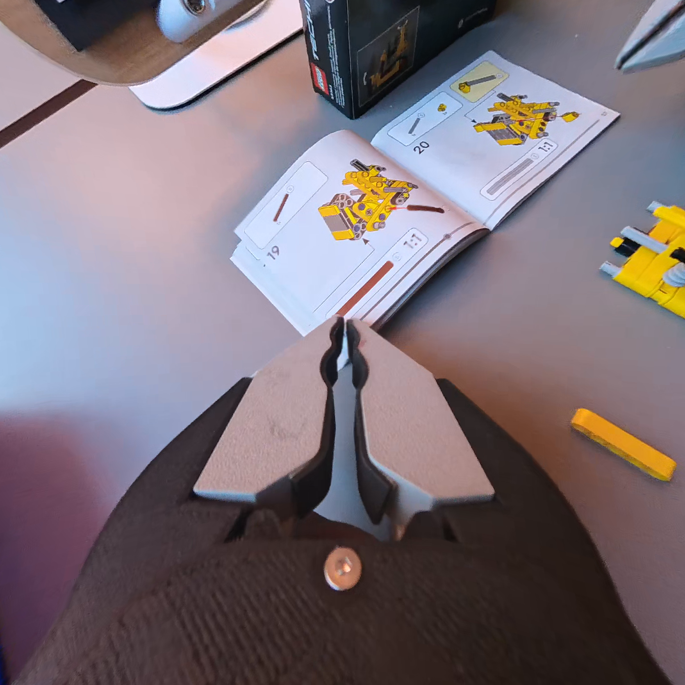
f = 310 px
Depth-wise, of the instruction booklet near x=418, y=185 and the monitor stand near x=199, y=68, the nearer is the instruction booklet.
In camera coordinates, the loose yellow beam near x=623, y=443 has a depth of 130 millimeters.
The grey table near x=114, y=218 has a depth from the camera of 218 millimeters.
